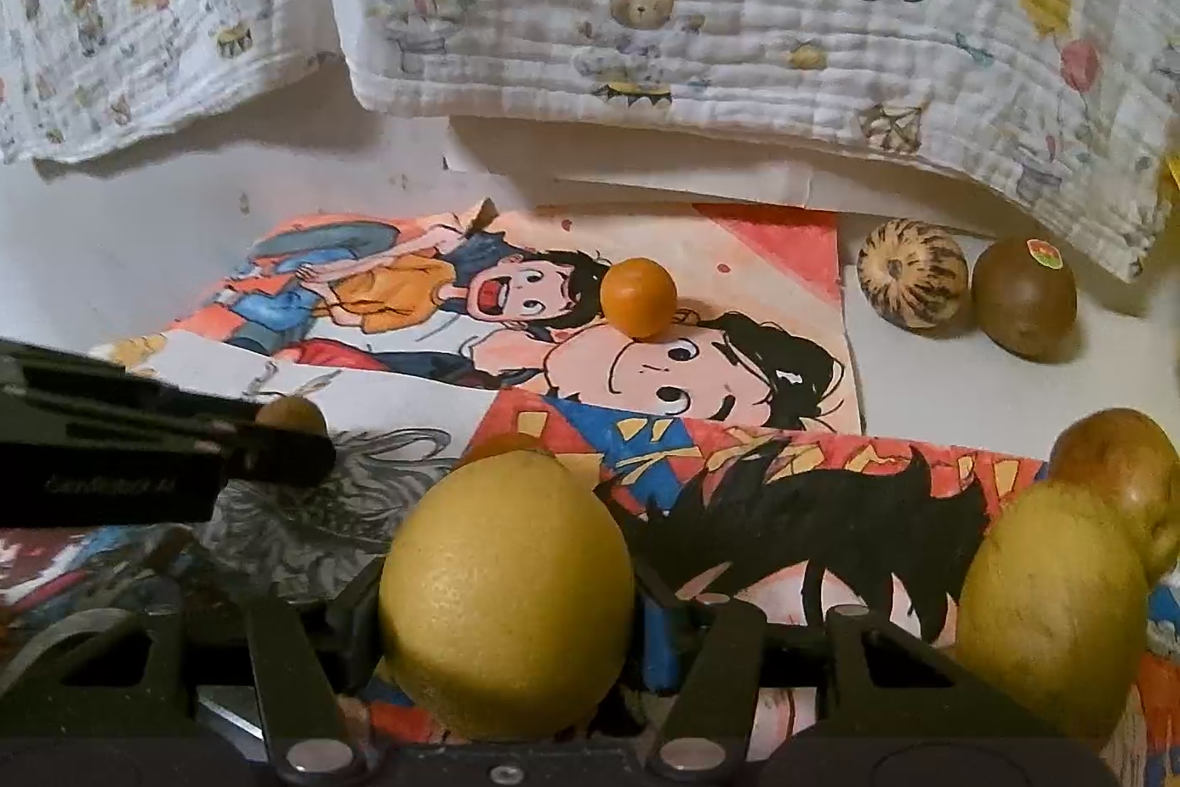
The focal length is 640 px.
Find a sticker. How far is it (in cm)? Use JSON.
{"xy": [1041, 248], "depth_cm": 20.2}
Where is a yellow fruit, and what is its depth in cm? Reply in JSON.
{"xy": [507, 575], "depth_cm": 10.3}
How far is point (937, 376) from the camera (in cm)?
22.2
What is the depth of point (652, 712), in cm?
13.7
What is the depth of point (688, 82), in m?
0.256
